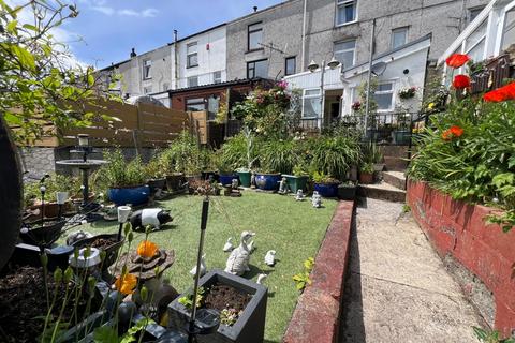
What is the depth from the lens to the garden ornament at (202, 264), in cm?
162.0
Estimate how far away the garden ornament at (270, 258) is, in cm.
201.6
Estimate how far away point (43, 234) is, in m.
1.691
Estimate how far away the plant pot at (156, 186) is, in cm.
425.8
